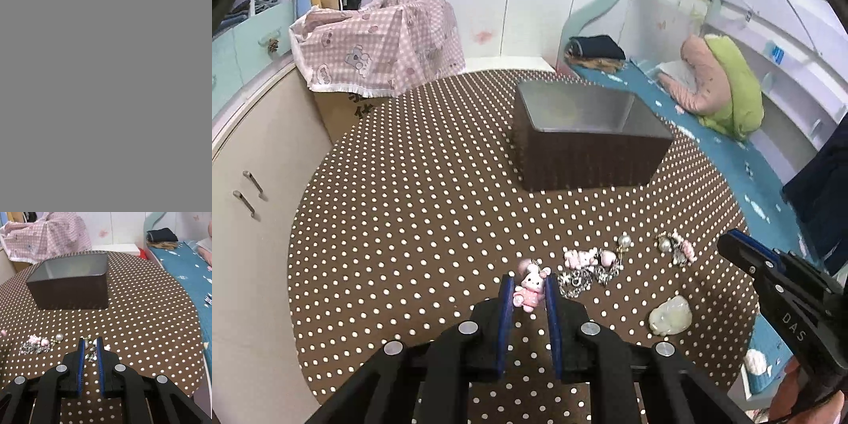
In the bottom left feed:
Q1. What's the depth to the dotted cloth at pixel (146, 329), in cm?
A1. Somewhere near 19.9 centimetres.

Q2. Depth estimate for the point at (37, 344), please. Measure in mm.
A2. I'd estimate 187 millimetres.

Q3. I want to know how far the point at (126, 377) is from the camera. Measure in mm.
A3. The camera is 70 millimetres from the point at (126, 377).

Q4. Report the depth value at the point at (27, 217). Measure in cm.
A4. Its depth is about 91.5 centimetres.

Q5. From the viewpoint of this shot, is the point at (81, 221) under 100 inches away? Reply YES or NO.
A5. YES

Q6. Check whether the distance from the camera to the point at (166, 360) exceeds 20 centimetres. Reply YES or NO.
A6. NO

